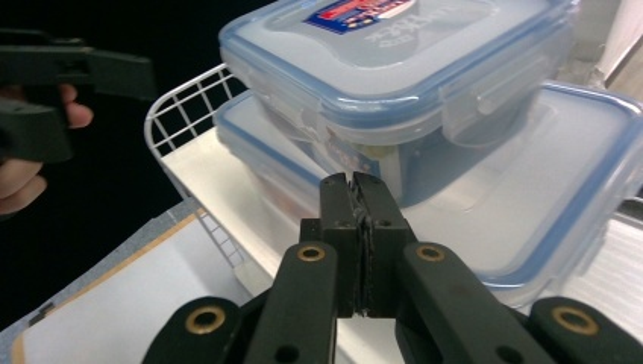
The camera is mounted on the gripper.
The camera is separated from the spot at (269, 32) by 6.1 inches.
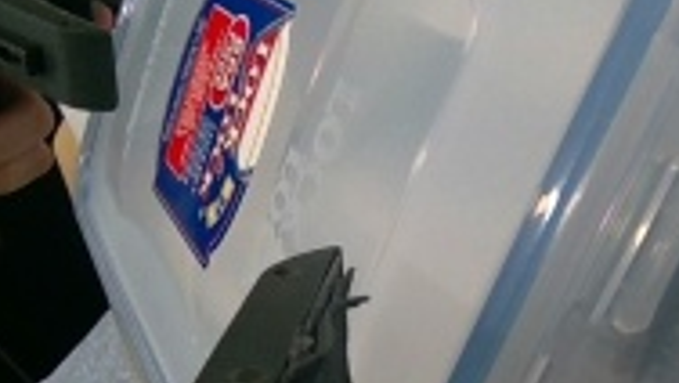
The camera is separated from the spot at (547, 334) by 3.0 inches.
